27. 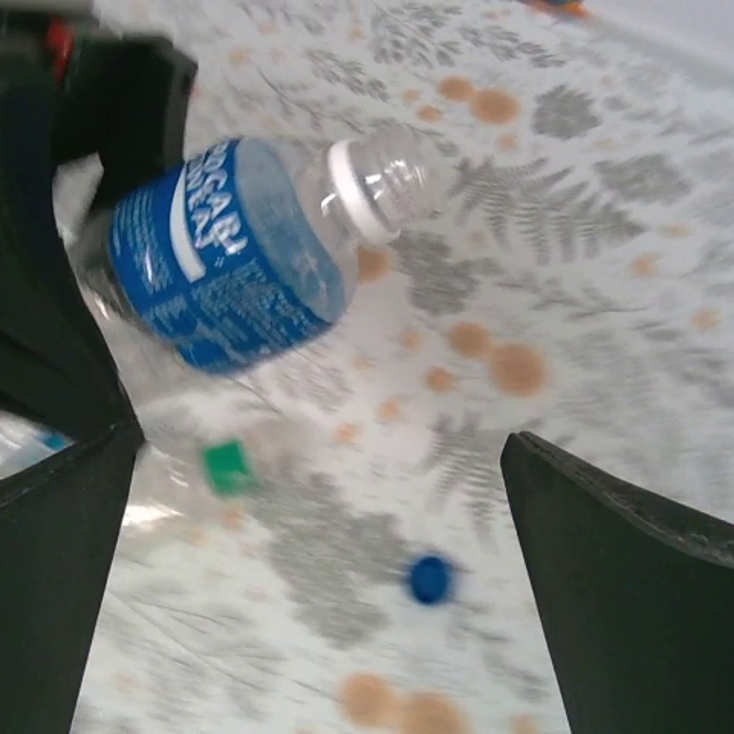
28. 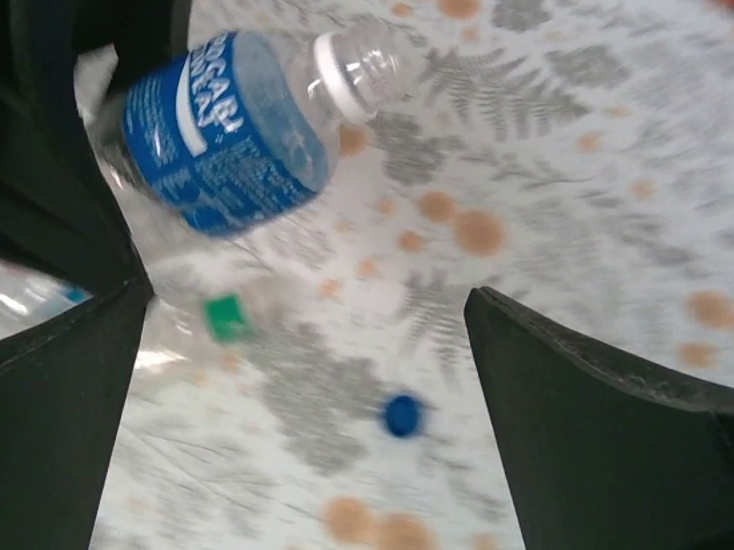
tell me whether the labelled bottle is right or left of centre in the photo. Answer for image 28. left
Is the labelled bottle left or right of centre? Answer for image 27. left
